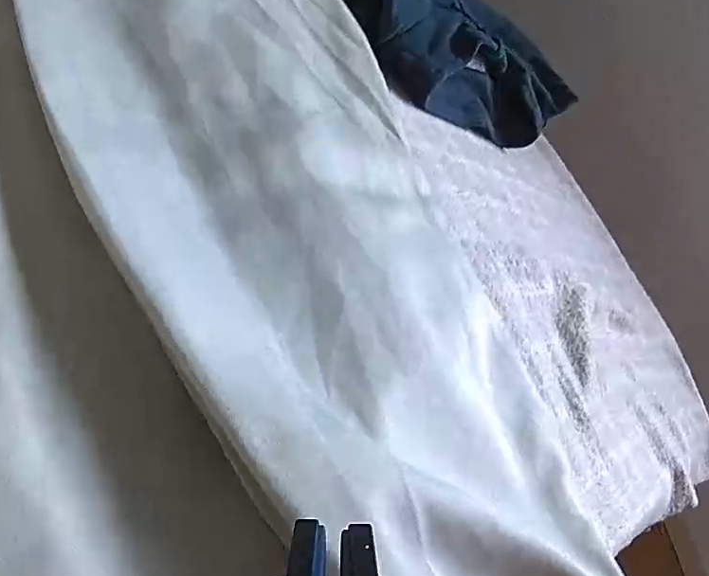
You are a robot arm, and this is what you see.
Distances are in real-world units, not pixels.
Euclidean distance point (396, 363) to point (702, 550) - 45.9 in.
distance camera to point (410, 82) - 17.8 in.
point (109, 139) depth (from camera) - 8.5 in.
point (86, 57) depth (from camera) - 9.4 in.
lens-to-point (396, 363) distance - 9.3 in.
